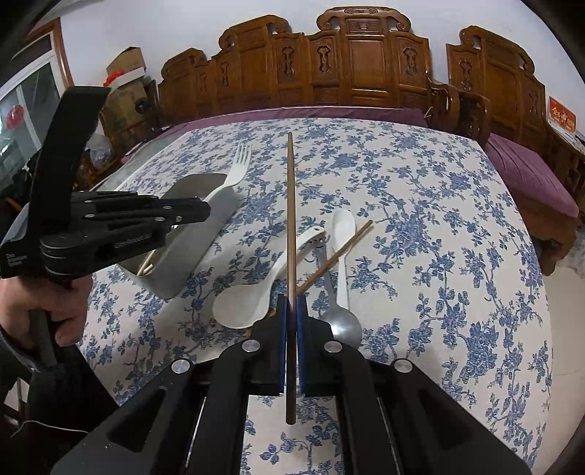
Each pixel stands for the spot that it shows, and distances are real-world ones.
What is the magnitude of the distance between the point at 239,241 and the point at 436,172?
0.376 meters

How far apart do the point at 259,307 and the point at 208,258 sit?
118mm

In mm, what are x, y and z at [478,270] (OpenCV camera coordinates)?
(236, 30, 209)

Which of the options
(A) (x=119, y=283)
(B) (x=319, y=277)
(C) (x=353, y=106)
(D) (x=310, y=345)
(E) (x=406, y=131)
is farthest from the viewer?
(C) (x=353, y=106)

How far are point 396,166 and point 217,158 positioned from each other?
16.52 inches

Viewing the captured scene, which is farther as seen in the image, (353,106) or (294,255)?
(353,106)

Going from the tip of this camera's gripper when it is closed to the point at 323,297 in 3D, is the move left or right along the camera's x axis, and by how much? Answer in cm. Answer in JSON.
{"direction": "right", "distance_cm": 3.3}

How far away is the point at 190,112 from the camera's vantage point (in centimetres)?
146.0

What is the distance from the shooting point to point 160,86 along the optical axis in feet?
4.544

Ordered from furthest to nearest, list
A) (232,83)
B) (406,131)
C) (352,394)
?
(232,83) → (406,131) → (352,394)

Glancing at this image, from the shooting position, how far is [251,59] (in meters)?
1.067

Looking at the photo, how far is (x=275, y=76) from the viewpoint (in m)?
1.096

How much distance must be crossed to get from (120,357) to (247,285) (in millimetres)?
211

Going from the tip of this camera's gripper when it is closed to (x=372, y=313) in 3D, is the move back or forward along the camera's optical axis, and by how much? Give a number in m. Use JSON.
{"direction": "forward", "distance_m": 0.082}

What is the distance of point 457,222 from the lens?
26.4 centimetres

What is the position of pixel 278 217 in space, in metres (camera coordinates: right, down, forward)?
(-0.019, -0.043, 0.329)

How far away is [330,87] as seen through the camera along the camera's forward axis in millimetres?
1023

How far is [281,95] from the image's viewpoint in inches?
45.52

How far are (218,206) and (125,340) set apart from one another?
23.7cm

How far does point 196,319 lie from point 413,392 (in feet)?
0.794

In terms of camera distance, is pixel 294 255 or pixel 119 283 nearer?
pixel 294 255

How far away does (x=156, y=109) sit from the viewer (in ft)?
4.945

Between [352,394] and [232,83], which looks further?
[232,83]

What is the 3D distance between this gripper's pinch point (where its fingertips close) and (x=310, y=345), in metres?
0.048

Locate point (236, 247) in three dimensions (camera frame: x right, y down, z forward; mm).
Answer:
(-75, 1, 304)

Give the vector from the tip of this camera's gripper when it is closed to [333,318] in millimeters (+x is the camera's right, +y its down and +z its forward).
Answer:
(40, 34, 79)

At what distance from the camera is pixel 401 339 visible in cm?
18.6
